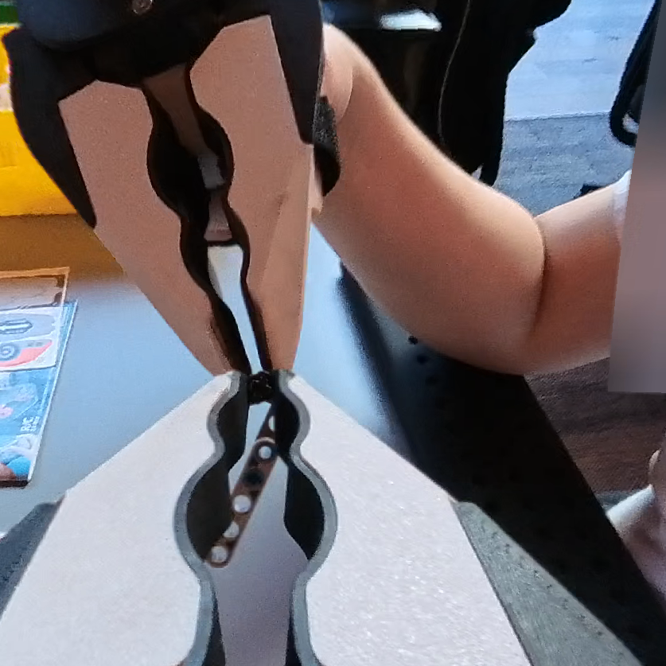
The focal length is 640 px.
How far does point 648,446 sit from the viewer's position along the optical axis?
142.6 centimetres

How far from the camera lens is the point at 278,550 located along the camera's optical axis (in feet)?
1.201

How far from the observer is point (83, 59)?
7.58 inches

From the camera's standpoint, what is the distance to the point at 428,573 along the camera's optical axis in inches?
3.17

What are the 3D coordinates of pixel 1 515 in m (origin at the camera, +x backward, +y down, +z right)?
(-0.364, 0.116, -0.207)

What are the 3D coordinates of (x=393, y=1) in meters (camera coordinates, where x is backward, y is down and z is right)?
(-1.086, -0.477, 0.080)

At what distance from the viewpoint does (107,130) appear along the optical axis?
18.2 centimetres

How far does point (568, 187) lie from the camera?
7.432ft

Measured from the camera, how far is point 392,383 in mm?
465

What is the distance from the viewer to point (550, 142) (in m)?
2.496

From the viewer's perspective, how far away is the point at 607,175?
233.8 centimetres
